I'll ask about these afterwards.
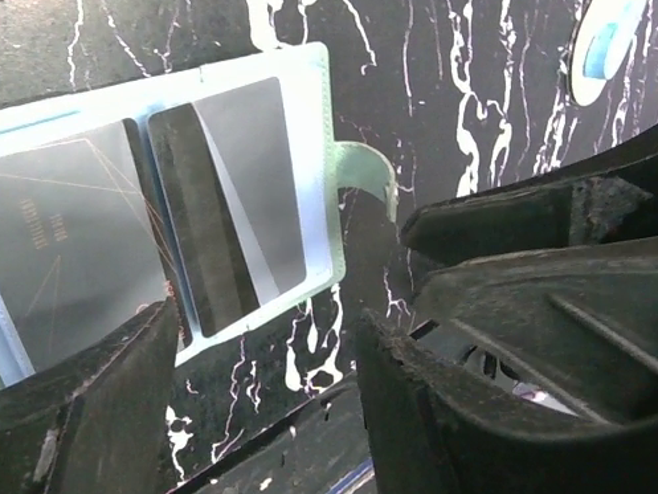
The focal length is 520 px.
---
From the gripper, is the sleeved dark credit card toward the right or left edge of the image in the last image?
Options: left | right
left
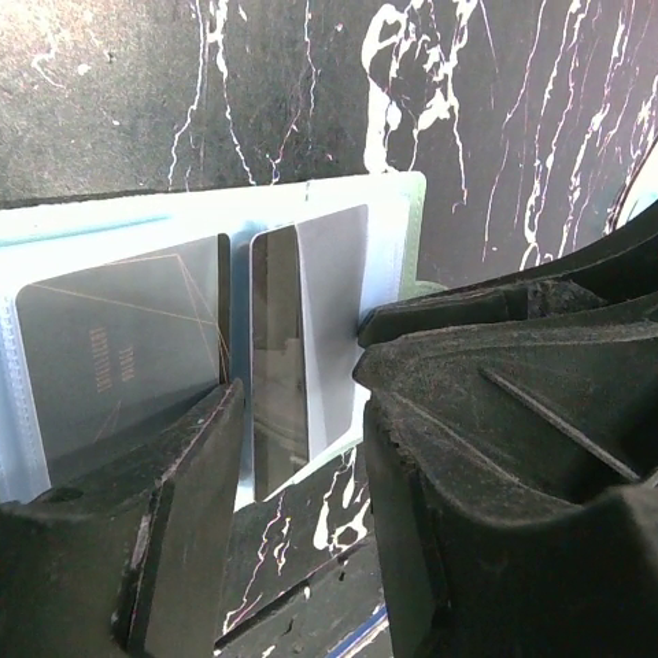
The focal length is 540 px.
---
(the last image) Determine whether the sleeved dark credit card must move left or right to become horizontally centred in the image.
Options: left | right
right
